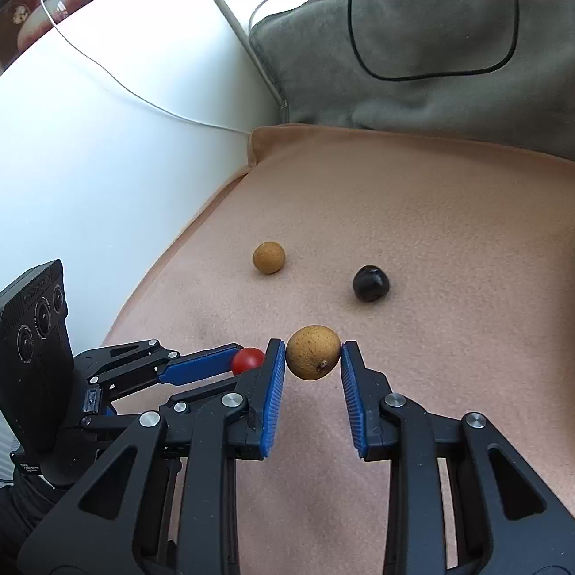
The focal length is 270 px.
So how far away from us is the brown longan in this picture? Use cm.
11.3 cm.
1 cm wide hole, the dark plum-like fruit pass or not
No.
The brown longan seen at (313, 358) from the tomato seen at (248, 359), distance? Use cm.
5.9 cm.
